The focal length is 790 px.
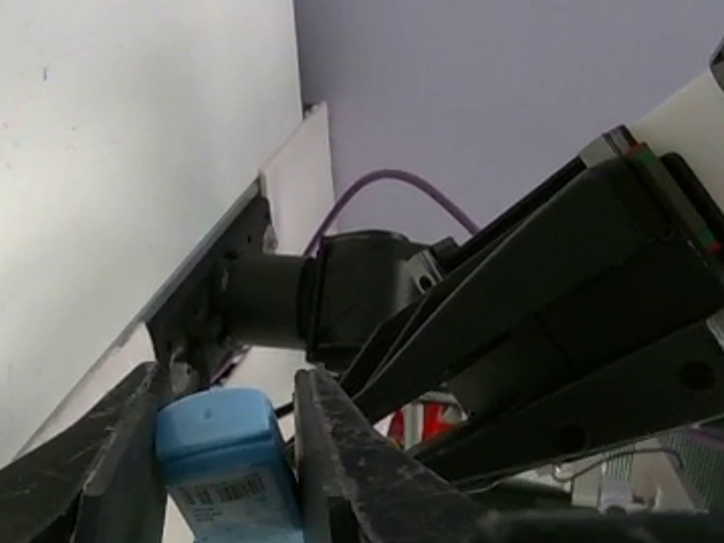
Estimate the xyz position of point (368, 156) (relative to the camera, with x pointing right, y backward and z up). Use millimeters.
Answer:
(4, -776, 111)

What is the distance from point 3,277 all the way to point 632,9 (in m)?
0.555

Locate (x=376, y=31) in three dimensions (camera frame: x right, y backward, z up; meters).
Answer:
(0.011, -0.719, 0.215)

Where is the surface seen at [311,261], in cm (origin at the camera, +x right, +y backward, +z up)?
(-3.3, -50.7, 0.6)

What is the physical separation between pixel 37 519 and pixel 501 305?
0.466ft

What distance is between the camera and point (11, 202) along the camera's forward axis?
0.307 meters

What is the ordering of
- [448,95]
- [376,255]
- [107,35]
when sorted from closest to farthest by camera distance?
[107,35] → [376,255] → [448,95]

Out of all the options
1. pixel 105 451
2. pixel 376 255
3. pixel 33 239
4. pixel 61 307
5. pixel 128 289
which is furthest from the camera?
pixel 376 255

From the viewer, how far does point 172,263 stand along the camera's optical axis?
0.464 meters

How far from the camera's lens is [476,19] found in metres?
0.697

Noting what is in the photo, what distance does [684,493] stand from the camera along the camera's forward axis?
2.518 ft

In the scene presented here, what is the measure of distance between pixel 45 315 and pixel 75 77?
109mm

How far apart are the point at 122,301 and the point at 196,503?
293 millimetres

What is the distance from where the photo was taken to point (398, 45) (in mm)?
721

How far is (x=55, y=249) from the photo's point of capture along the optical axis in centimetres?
34.1

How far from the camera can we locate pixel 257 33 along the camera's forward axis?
58.4 cm

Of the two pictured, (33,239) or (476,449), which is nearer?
(476,449)

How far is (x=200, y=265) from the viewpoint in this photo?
0.495 metres

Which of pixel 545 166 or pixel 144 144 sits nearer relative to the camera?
pixel 144 144

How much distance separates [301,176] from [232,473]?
58.8 cm

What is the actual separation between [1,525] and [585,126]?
704 millimetres

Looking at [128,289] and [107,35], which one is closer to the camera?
[107,35]

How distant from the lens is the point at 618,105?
0.705m
